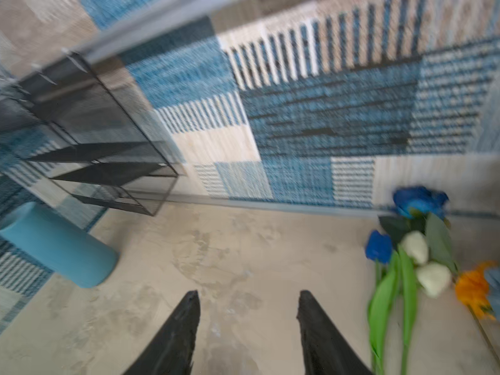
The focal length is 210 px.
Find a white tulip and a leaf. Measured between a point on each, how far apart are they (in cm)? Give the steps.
White tulip: at (433, 275), depth ≈ 28.0 cm
Leaf: at (437, 232), depth ≈ 29.6 cm
Gap across the image ≈ 5.4 cm
Depth gap = 29.6 − 28.0 = 1.6 cm
Distance = √(gap across the image² + depth gap²) = √(5.4² + 1.6²) = 5.6 cm
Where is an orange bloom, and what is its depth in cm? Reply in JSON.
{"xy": [471, 285], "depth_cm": 25.4}
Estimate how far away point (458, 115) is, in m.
0.273
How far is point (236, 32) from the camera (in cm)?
29.6
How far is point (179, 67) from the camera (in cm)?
36.8
